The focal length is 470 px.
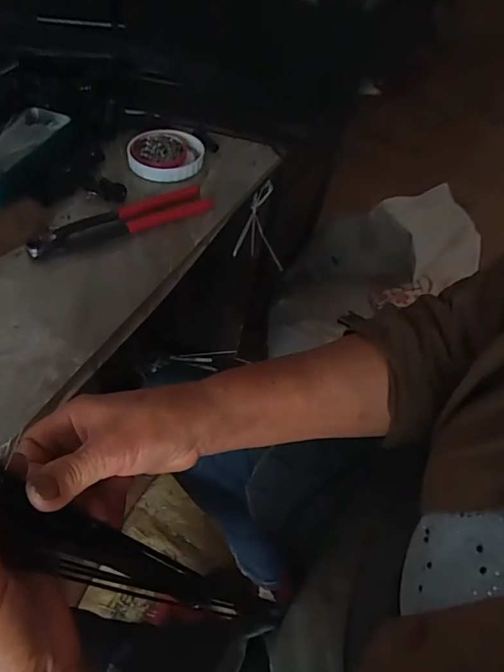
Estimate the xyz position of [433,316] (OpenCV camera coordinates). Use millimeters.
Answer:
(117, -11, 344)

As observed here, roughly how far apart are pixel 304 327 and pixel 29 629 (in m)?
0.955

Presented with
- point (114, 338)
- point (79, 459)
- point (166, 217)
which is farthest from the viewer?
point (166, 217)

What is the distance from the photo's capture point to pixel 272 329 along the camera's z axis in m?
1.179

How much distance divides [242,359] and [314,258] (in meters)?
0.331

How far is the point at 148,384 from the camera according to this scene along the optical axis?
1276mm

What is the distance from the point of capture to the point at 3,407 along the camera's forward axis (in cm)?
32.8

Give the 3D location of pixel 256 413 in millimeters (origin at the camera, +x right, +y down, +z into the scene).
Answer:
(0, 50, 303)

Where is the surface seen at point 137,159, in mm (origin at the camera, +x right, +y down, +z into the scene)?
(-139, -205, 554)

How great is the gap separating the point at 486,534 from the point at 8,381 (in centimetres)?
32.6

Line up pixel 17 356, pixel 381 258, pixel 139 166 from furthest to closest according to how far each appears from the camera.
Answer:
pixel 381 258 > pixel 139 166 > pixel 17 356

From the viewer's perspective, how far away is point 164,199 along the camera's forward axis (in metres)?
0.509

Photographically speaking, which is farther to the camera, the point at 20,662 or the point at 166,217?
the point at 166,217

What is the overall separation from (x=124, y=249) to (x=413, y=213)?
616mm

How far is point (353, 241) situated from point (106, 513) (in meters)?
0.981

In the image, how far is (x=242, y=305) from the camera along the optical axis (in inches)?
48.13

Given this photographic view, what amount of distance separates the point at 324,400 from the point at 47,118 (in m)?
0.491

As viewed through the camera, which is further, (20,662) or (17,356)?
(17,356)

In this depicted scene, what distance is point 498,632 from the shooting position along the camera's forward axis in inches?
7.52

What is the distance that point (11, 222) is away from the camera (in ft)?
1.423

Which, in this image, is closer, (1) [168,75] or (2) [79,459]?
(2) [79,459]

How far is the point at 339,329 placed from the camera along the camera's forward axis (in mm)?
1093

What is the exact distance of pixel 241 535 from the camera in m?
0.677
